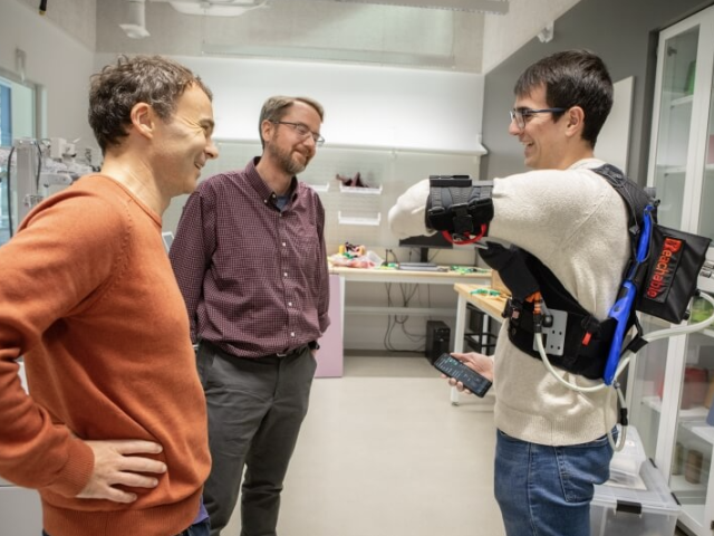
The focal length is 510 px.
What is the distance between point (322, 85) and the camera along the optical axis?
4902 millimetres

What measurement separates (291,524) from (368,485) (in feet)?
1.66

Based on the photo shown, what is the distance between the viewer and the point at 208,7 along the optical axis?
4.14 m

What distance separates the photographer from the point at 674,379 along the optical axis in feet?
7.64

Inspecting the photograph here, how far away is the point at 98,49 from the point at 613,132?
4.64m

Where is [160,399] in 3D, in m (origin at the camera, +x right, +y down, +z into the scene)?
(-0.31, 0.21, 0.81)

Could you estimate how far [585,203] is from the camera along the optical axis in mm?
862

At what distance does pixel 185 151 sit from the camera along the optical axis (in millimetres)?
918

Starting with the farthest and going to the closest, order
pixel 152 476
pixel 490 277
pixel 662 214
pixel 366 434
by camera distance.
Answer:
pixel 490 277, pixel 366 434, pixel 662 214, pixel 152 476

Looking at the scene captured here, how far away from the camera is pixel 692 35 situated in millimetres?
2361

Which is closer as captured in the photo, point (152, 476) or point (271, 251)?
point (152, 476)

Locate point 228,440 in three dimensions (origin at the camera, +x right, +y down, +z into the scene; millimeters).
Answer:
(-417, 557, 1646)

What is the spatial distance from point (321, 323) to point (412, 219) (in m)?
1.15

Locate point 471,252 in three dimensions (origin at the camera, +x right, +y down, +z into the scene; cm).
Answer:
(116, -15, 515)

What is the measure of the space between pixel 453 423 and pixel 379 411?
52 centimetres

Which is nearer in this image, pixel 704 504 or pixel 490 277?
pixel 704 504

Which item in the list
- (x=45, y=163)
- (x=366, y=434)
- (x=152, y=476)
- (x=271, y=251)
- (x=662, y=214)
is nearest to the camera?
(x=152, y=476)

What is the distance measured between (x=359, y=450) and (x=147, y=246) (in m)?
2.51

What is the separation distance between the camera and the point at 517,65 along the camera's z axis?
4199mm

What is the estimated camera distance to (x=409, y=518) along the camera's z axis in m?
2.35

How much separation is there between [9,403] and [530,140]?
1.03m

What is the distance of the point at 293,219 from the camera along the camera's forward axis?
1821 millimetres
